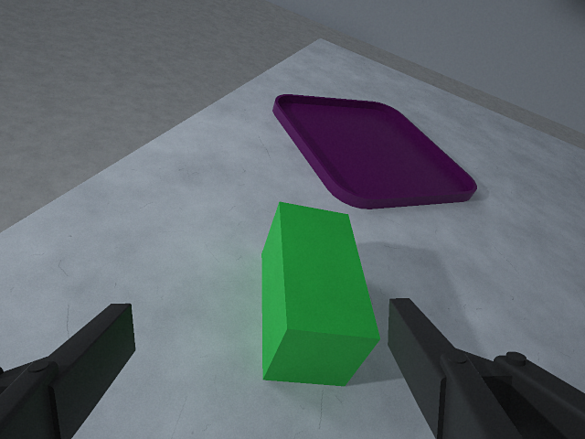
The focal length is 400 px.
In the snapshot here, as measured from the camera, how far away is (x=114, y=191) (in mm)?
369

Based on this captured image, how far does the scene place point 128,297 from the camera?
292 millimetres

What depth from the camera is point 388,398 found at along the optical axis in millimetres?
291

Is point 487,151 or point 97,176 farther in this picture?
point 487,151

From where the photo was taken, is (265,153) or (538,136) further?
(538,136)

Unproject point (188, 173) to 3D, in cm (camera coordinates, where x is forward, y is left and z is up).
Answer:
(42.1, 10.9, 4.8)

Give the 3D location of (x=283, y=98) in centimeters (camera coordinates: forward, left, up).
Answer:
(60.2, 1.3, 18.2)

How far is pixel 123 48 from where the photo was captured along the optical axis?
8.418 feet

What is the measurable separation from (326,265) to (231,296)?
8.5cm

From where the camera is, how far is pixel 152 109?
2.109 metres

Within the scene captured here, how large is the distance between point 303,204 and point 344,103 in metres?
0.292

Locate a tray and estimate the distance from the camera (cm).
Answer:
[371,153], 56.7 cm

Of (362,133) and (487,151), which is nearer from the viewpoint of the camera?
(362,133)

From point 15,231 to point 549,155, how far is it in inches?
34.07

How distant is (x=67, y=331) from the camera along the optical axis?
261 mm

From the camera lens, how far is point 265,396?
266 mm

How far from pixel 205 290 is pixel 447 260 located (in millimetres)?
265

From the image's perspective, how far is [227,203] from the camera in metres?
0.402

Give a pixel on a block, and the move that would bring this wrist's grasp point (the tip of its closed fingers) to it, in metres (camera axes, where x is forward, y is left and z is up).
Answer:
(313, 299), offset (0.109, -0.025, -0.012)
